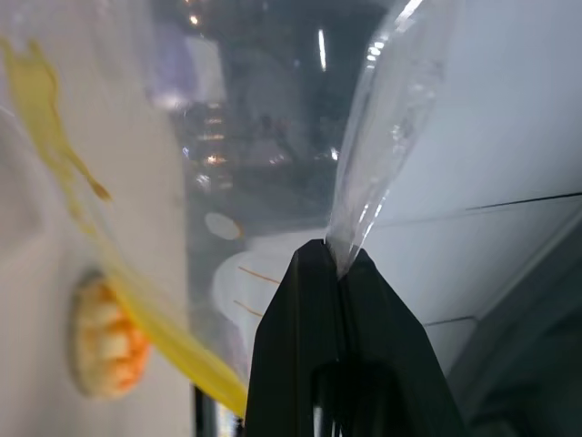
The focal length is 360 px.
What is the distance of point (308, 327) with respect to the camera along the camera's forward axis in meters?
0.064

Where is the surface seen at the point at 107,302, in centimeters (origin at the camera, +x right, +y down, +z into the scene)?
(-13.7, 6.0, 27.2)

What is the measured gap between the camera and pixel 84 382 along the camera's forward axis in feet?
0.870

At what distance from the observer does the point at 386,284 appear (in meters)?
0.073

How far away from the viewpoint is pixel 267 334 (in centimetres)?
6.6

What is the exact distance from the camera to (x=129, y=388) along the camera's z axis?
288 mm

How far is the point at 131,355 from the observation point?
0.906ft

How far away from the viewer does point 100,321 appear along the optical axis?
0.266m

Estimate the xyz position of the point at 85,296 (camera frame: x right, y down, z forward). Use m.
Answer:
(-0.155, 0.055, 0.272)

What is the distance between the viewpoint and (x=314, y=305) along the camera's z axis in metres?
0.068

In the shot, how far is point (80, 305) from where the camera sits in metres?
0.269

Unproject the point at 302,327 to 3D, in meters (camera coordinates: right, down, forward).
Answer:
(0.002, 0.018, 0.064)
